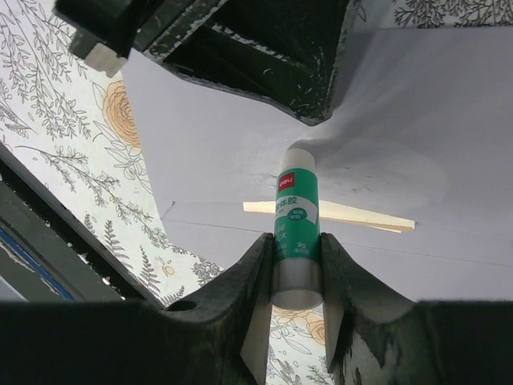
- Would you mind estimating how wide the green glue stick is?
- Approximately 0.7 inches
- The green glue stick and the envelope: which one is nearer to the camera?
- The green glue stick
